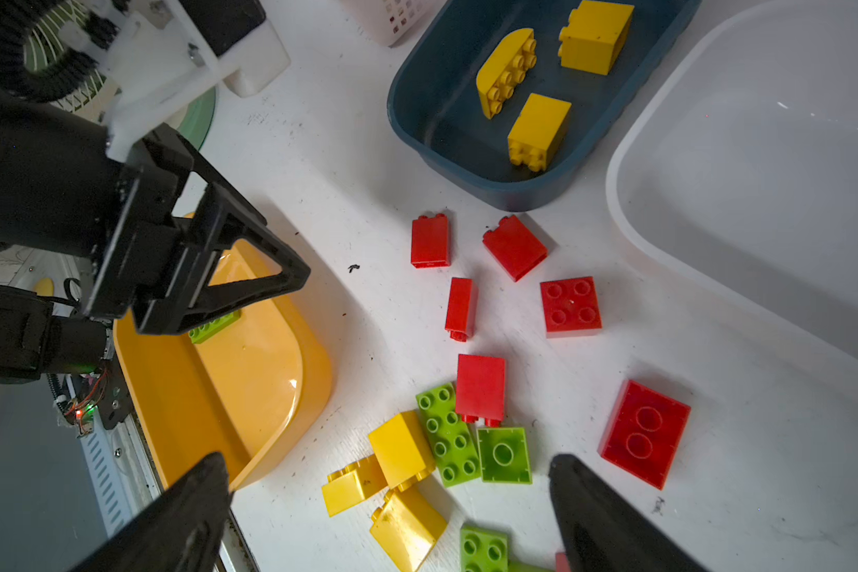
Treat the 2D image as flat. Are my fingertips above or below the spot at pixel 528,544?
above

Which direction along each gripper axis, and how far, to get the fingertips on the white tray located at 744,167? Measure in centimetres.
24.4 centimetres to the right; 4.3 centimetres up; 17.9 centimetres forward

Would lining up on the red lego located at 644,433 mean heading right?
yes

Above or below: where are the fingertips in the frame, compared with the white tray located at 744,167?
below

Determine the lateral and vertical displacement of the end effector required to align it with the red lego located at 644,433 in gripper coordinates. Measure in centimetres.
15.9 centimetres to the right; 8.8 centimetres down

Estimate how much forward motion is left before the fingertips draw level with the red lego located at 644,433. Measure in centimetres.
8.7 centimetres

